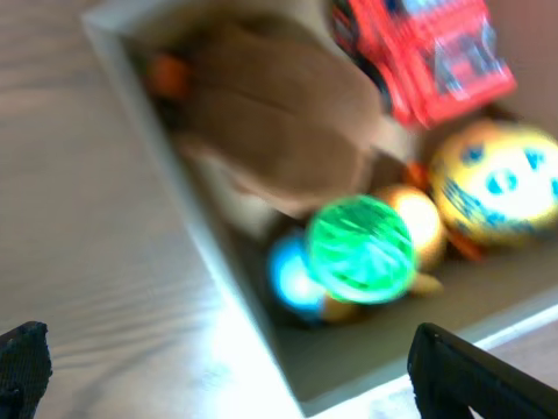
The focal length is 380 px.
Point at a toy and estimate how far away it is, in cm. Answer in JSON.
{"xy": [501, 172], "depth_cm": 17.7}
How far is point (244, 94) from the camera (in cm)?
17.6
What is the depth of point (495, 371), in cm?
6.8
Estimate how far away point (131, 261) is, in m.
0.258
